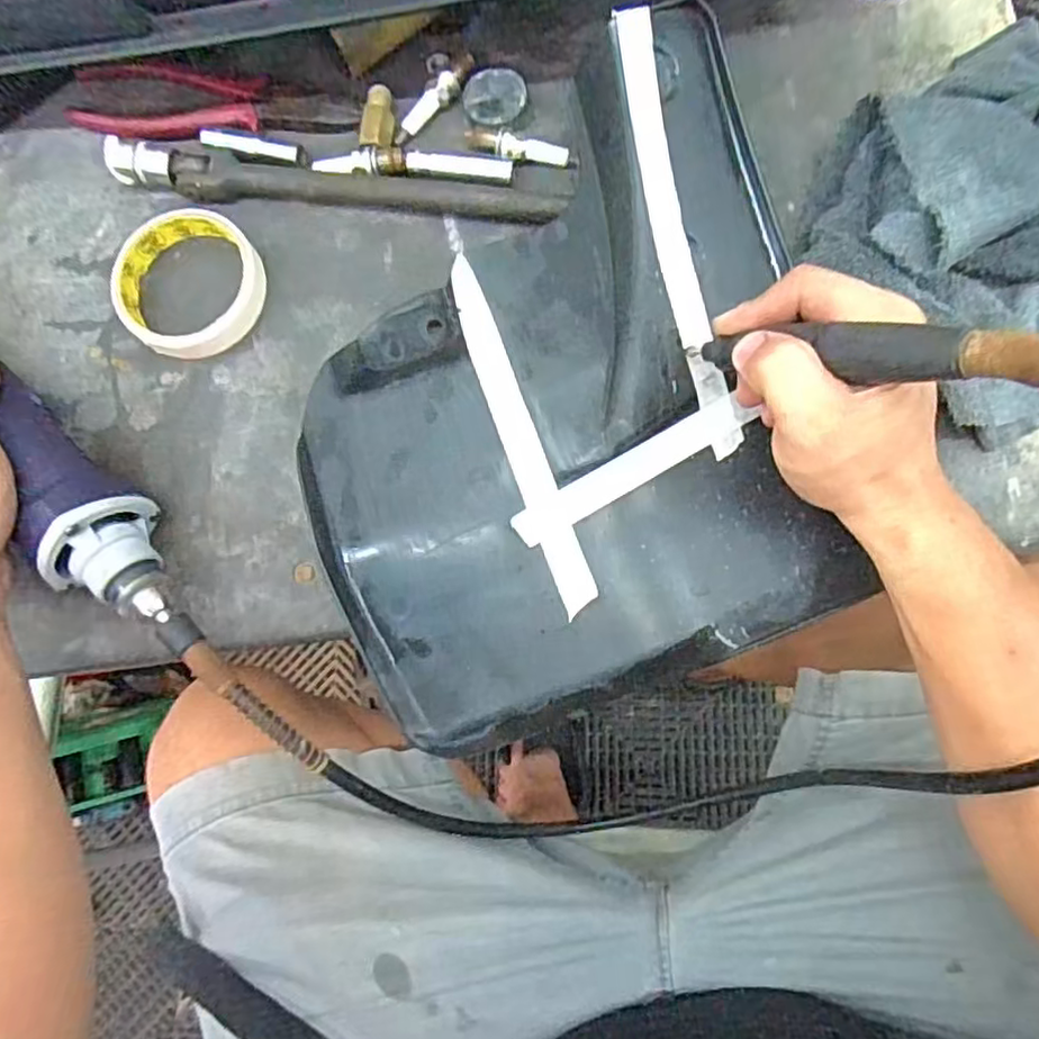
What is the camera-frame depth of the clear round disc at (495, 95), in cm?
43.4
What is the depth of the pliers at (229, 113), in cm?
44.8
